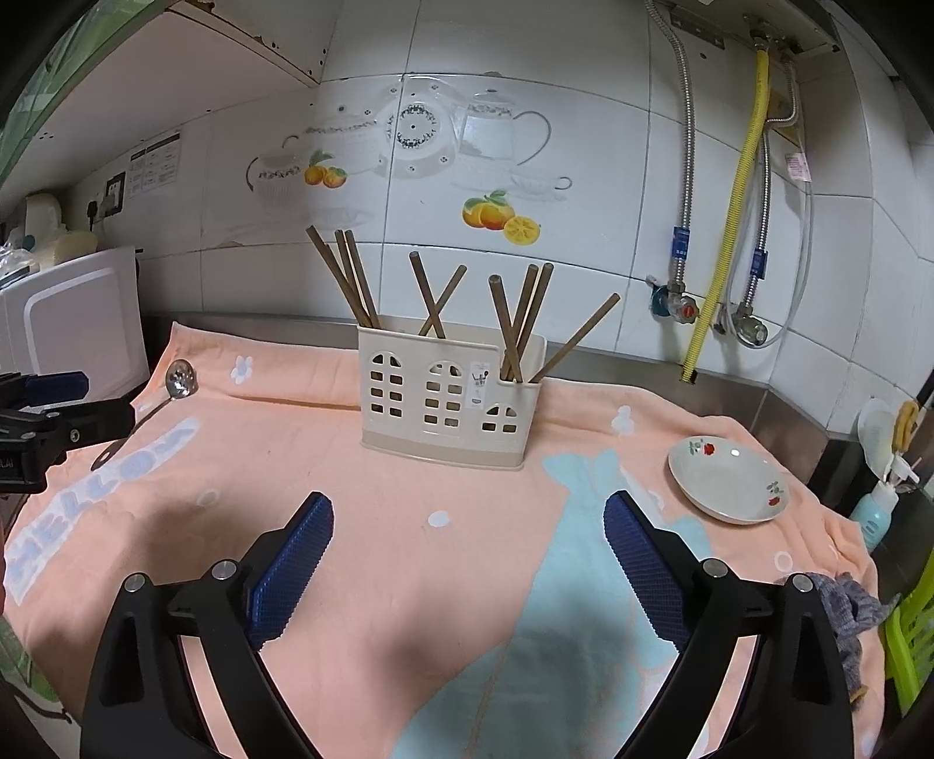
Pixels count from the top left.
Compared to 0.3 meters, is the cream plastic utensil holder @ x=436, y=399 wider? Nope.
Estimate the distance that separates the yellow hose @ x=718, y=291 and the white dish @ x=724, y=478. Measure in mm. Roughly 259 millimeters.
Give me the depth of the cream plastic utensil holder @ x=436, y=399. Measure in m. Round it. Roughly 0.37 meters.
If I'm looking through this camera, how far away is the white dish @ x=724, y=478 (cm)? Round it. Roughly 38 centimeters.
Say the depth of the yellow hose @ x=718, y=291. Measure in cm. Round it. Roughly 40 centimeters.
